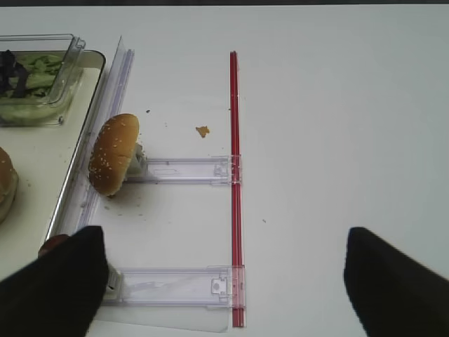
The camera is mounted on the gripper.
Q: Quick check: fingertips to the domed sesame bun at (113, 152), along the approach axis, how far in centimeters?
A: 20.5 centimetres
Q: Is the thin red strip at (237, 255) within a radius of 48 centimetres around the gripper fingertips? Return a boolean.
A: true
Q: Question for the scene: gripper goes 60 centimetres ahead in its facing direction — is the crumb at (203, 130) still beyond it? Return a boolean.
A: false
Q: Identify whether the domed sesame bun at (113, 152) is left or right of the gripper in the image.
A: left
Q: What side-to-side motion aligns the claw with the crumb at (203, 130) in centimeters?
A: 2.7 centimetres to the left
